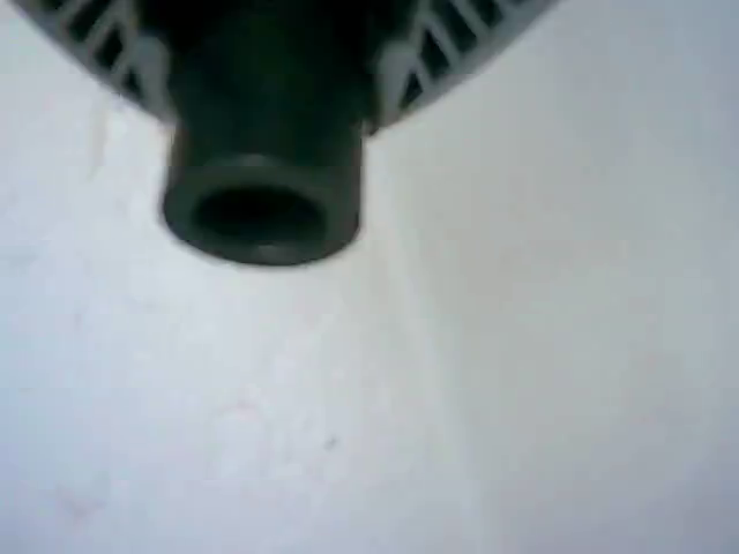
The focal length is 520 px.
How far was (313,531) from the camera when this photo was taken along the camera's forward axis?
25.0 cm

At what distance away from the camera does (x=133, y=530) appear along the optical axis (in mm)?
267

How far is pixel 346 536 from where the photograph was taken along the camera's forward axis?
0.810 ft

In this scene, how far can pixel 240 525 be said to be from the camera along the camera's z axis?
257 mm

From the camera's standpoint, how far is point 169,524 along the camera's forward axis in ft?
0.87

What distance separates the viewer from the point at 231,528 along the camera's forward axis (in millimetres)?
258

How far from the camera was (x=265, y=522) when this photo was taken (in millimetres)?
255

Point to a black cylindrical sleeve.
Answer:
[260, 196]
